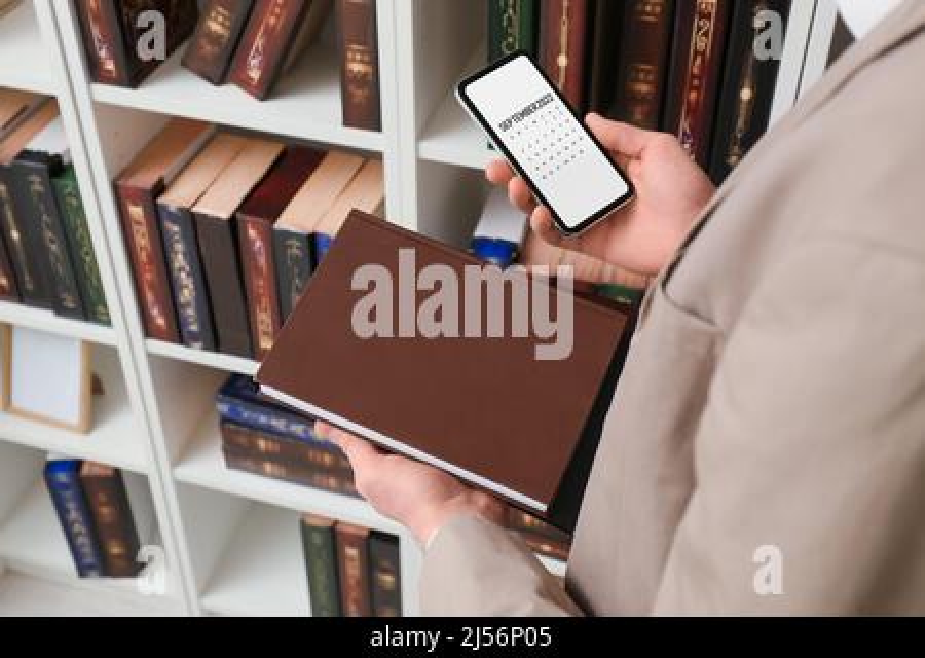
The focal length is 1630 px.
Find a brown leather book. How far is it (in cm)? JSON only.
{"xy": [451, 377], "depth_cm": 122.2}
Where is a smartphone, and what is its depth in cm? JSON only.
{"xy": [545, 142], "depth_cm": 125.5}
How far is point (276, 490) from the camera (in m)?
1.650
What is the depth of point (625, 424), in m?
0.956
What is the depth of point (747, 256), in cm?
86.9
